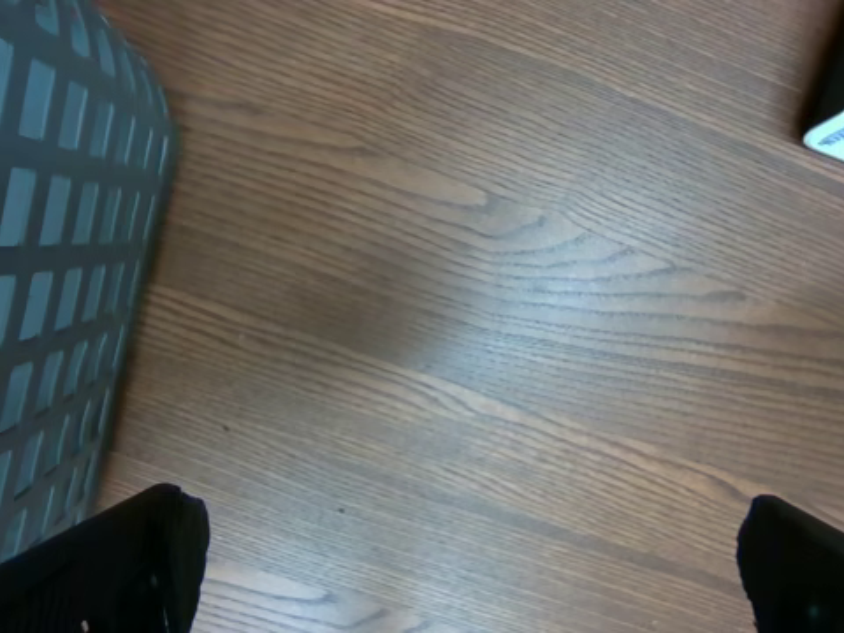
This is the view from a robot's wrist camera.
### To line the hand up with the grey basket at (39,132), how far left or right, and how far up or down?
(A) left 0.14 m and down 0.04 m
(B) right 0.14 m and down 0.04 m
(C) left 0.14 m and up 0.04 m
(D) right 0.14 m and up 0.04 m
C

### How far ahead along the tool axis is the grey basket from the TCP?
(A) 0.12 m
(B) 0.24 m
A

